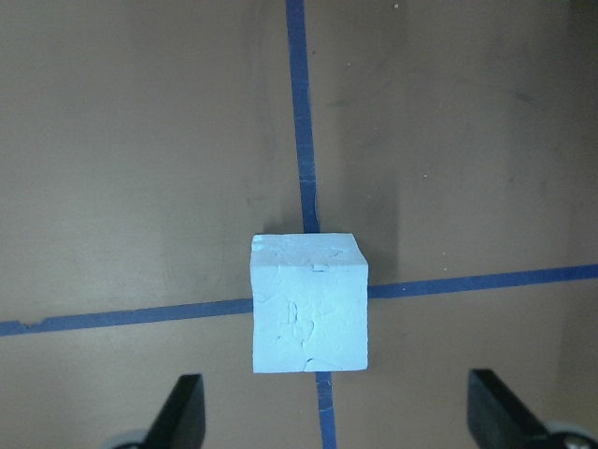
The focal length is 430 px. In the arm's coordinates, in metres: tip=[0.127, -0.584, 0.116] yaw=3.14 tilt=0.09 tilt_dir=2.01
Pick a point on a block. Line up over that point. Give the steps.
Block: pixel (308, 276)
Where the gripper would land: (319, 314)
Gap right in the image ≈ -0.005 m
Gap up in the image ≈ 0.021 m
Image right, in the arm's axes = (cos(yaw), sin(yaw)) = (cos(3.14), sin(3.14)) = (-1.000, 0.002)
Image up, in the arm's axes = (-sin(yaw), cos(yaw)) = (-0.002, -1.000)
Move = gap right × image right + gap up × image up = -0.005 × (-1.000, 0.002) + 0.021 × (-0.002, -1.000) = (0.005, -0.021) m
Target = tip + move = (0.127, -0.584) + (0.005, -0.021) = (0.132, -0.605) m
Distance to move = √(0.005² + (-0.021)²) = 0.022 m
Lined up already (within 0.02 m)? 0.022 ≥ 0.02, so no
